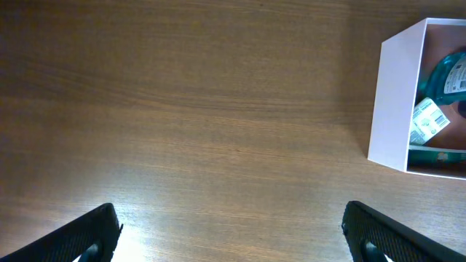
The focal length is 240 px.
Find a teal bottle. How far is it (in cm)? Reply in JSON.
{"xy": [444, 88], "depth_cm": 33.3}
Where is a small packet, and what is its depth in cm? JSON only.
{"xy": [431, 121], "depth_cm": 34.7}
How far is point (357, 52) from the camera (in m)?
0.379
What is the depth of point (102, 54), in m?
0.408
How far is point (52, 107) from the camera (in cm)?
41.9
